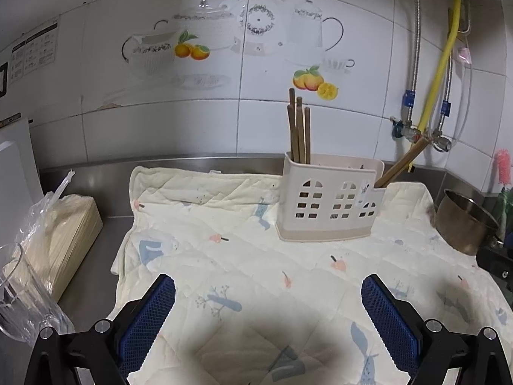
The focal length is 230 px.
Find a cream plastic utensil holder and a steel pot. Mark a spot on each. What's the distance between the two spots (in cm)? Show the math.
Cream plastic utensil holder: at (329, 199), depth ≈ 36.9 cm
Steel pot: at (465, 225), depth ≈ 36.9 cm
Offset across the image ≈ 33.3 cm
Depth offset = 36.9 − 36.9 = 0.0 cm
Straight-line distance = √(offset across the image² + depth offset²) = √(33.3² + 0.0²) = 33.3 cm
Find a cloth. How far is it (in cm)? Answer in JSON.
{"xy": [269, 335], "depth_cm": 24.3}
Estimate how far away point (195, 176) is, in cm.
40.4
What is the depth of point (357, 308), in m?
0.282
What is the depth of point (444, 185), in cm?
57.8
